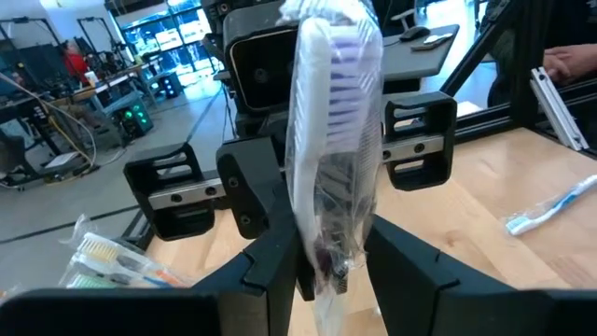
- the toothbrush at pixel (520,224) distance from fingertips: 36.1 cm
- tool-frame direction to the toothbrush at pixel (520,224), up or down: down
